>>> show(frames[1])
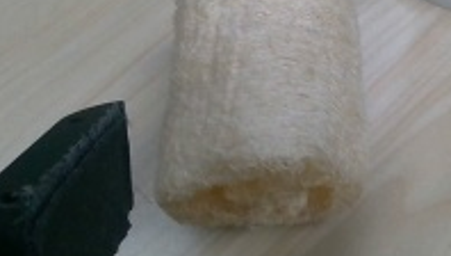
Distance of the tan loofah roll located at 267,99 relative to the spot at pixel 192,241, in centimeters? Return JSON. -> {"result_cm": 6.9}
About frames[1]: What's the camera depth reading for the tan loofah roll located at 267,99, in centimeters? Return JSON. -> {"result_cm": 12.8}
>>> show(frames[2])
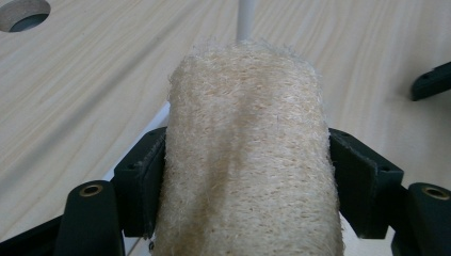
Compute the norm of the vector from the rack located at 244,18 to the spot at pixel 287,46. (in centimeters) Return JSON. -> {"result_cm": 10.7}
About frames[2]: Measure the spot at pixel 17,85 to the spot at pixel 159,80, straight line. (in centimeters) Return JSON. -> {"result_cm": 10.9}
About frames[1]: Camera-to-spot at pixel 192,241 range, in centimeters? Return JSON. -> {"result_cm": 17.5}
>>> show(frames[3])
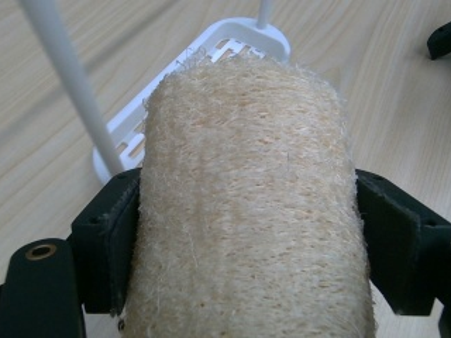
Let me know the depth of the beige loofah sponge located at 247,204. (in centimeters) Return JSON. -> {"result_cm": 5.6}
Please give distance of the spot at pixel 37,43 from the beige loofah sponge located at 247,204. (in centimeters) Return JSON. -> {"result_cm": 24.8}
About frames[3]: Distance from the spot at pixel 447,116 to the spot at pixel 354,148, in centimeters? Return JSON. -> {"result_cm": 8.2}
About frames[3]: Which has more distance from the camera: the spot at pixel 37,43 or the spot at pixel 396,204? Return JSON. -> {"result": "spot at pixel 37,43"}
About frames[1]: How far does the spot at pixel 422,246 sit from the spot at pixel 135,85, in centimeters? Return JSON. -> {"result_cm": 12.5}
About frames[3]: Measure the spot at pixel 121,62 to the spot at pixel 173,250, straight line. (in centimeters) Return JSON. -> {"result_cm": 20.3}
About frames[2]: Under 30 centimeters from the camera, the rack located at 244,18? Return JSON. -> {"result": true}
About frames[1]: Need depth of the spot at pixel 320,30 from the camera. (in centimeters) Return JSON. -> {"result_cm": 14.3}
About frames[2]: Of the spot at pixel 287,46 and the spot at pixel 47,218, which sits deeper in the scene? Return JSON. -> {"result": "spot at pixel 287,46"}
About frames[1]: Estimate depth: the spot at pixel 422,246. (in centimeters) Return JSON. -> {"result_cm": 16.4}
